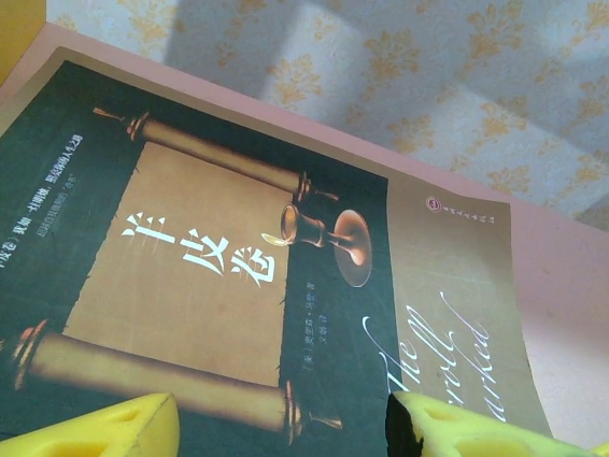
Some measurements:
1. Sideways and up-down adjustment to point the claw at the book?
left: 4.8 centimeters; up: 1.4 centimeters
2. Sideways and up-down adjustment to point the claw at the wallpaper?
right: 21.8 centimeters; up: 3.8 centimeters
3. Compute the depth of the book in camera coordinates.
about 14.2 centimeters
